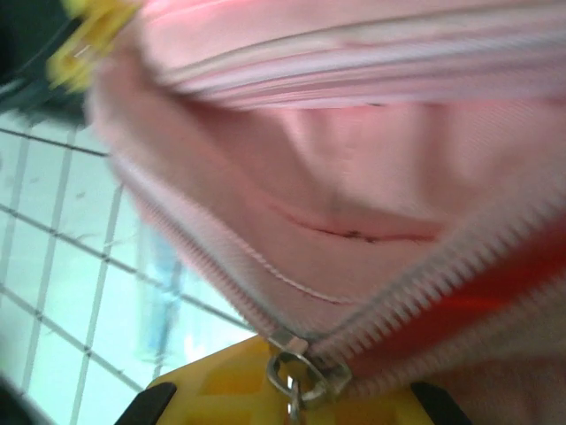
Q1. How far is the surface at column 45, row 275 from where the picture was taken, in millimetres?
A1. 402 millimetres

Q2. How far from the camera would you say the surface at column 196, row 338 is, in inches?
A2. 11.3 inches

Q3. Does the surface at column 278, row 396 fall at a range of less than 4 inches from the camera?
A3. yes

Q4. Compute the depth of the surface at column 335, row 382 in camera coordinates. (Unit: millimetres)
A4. 72 millimetres

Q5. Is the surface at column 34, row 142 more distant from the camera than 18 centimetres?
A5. yes

